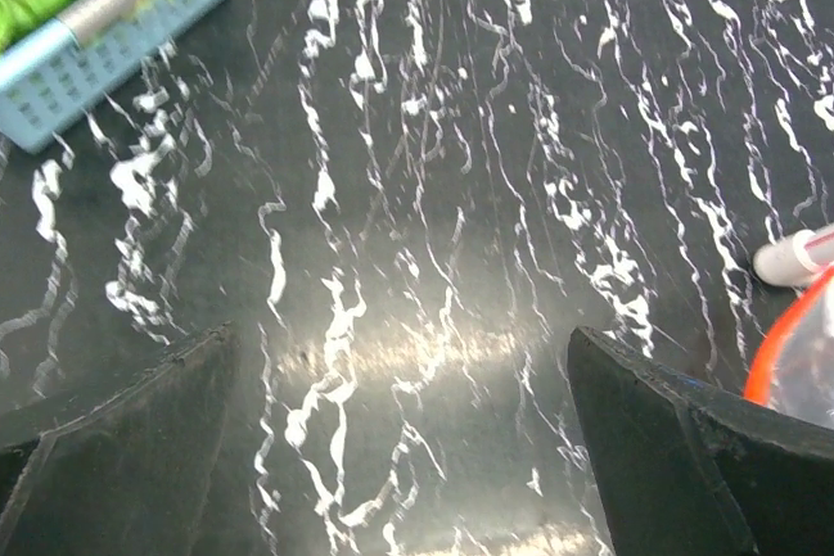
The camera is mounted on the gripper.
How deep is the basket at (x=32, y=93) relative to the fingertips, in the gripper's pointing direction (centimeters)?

Roughly 20.1 centimeters

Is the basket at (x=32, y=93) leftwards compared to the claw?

Yes

